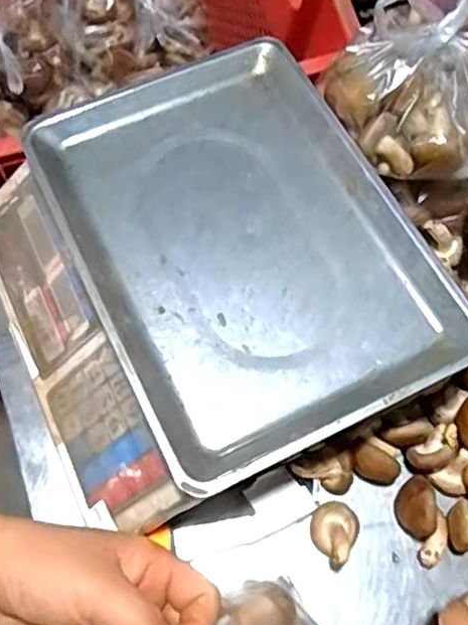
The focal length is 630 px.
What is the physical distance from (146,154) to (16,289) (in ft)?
0.530

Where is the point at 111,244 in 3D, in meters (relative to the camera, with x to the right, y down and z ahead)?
(-0.096, -0.053, 0.496)

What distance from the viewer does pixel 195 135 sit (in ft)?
1.791

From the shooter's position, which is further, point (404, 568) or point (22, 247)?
point (22, 247)

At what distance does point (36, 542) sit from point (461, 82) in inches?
18.27

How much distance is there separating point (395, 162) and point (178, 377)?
0.865 ft

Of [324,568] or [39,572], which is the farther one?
[324,568]

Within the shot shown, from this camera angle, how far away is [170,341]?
465 mm

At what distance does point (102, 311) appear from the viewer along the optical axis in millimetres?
457

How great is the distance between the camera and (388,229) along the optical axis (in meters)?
0.501

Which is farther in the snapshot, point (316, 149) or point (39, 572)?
point (316, 149)

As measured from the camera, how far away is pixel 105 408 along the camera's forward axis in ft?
1.557

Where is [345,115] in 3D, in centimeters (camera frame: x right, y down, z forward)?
(9.3, -16.3, 53.1)

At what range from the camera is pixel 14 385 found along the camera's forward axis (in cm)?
54.0

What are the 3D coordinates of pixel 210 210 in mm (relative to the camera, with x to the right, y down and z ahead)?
(-19, -82, 518)

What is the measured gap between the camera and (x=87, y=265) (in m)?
0.478

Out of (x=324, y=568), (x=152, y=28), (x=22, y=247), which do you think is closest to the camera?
(x=324, y=568)

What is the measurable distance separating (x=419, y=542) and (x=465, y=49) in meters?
0.402

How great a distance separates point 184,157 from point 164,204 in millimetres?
51

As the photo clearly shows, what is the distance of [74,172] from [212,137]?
0.397 feet

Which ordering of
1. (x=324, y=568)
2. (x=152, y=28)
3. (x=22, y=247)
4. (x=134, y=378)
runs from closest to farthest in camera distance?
1. (x=134, y=378)
2. (x=324, y=568)
3. (x=22, y=247)
4. (x=152, y=28)

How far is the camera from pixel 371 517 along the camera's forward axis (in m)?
0.509

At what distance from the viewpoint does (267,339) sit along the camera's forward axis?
1.534 feet
